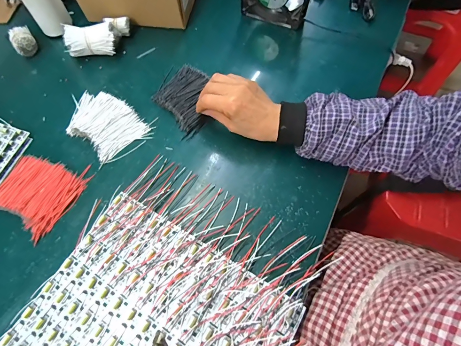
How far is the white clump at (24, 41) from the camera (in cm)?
54.2
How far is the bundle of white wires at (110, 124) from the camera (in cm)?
45.5
